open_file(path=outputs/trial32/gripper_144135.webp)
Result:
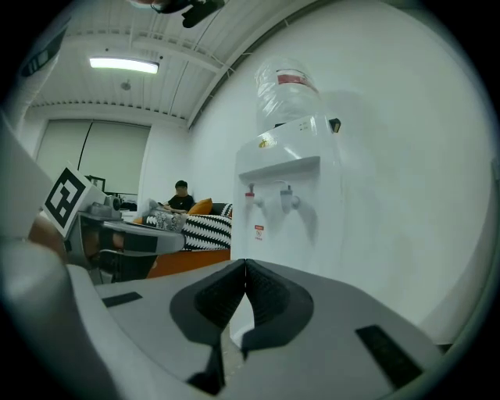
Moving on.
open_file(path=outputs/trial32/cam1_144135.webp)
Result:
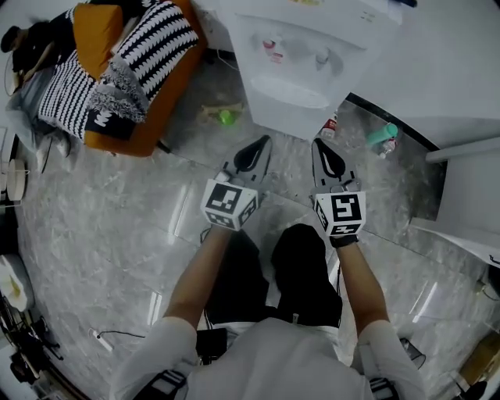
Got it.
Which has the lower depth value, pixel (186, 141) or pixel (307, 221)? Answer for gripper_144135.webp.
Pixel (307, 221) is closer.
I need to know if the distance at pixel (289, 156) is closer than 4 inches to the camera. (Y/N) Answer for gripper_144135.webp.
N
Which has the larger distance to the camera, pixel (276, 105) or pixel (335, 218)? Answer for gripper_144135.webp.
Pixel (276, 105), I'd say.
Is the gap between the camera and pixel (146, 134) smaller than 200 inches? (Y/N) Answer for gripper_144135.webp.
Y
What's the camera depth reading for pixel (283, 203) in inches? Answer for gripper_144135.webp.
That's 9.5 inches.
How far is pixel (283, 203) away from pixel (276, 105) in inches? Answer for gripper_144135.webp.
Roughly 13.2 inches in a straight line.
